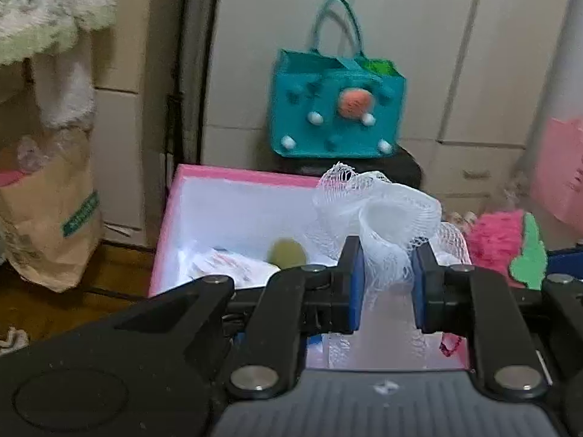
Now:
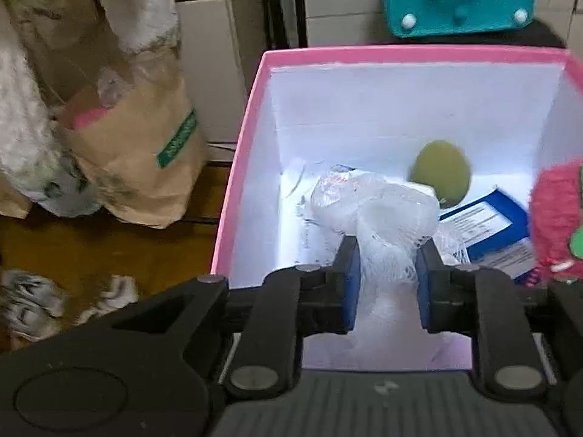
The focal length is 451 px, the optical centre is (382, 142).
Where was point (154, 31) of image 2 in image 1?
[72, 112]
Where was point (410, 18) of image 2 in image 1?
[289, 140]
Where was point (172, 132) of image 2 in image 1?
[77, 207]
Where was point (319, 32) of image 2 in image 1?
[213, 139]
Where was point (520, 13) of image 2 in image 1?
[384, 144]
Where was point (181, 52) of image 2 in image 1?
[92, 136]
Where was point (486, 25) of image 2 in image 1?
[354, 152]
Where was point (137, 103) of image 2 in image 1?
[52, 175]
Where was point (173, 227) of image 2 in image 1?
[67, 293]
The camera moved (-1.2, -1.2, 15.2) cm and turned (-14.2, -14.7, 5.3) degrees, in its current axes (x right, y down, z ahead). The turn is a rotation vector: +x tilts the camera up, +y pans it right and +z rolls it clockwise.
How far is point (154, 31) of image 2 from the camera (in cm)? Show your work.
Match in image 1: (72, 112)
Lens distortion: too large to triangulate
Depth ≈ 93.8 cm
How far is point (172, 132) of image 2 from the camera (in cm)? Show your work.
Match in image 1: (77, 207)
Lens distortion: too large to triangulate
Depth ≈ 93.2 cm
